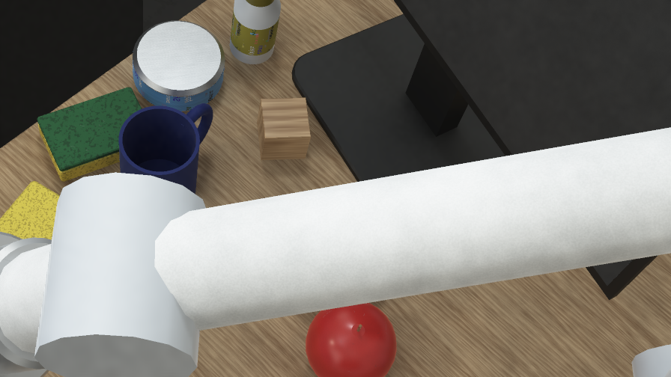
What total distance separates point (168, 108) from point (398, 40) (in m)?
0.28

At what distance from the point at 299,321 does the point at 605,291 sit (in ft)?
0.85

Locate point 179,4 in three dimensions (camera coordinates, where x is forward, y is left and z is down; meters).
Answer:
(2.187, 0.320, -0.377)

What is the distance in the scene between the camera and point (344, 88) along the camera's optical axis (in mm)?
1027

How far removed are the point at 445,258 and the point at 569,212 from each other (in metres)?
0.05

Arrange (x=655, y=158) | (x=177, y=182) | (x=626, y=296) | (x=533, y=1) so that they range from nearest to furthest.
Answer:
(x=655, y=158) < (x=533, y=1) < (x=177, y=182) < (x=626, y=296)

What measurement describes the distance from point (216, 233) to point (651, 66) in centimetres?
38.7

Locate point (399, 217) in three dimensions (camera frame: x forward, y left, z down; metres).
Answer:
(0.409, -0.025, 0.011)

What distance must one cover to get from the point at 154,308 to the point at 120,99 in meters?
0.58

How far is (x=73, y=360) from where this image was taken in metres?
0.42

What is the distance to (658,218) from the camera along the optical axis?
1.316ft

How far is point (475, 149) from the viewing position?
40.04 inches

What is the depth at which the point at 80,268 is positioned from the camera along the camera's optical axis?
41.3 centimetres

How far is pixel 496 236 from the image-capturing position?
405mm

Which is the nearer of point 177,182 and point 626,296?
point 177,182

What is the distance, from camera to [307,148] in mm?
978

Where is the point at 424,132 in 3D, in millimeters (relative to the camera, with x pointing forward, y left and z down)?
(1017, -85, -53)

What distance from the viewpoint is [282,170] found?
98.6 cm

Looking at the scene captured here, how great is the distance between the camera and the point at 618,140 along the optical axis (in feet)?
1.37

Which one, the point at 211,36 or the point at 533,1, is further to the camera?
the point at 211,36

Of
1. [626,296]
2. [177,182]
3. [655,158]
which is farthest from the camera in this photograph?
[626,296]

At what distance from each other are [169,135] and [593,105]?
1.206ft
